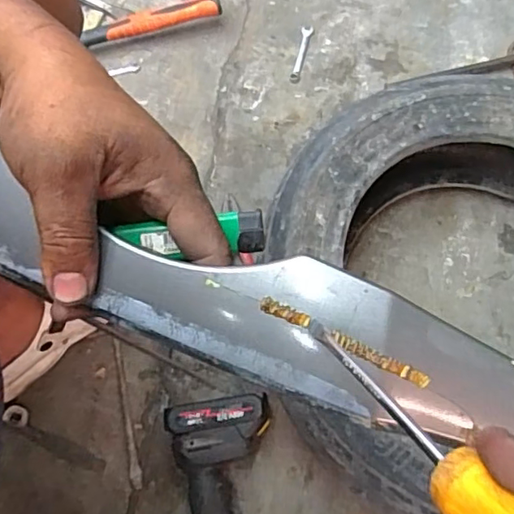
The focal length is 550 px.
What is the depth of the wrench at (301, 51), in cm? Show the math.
Edge pixels: (308, 27), (291, 81)
True span across the line of sight ≈ 10.0 cm
Span in the image = √((308 - 291)² + (81 - 27)²) = 57 px
Distance from the camera = focal length · true span / span in the image = 550 · 10.0 / 57 = 96.5 cm
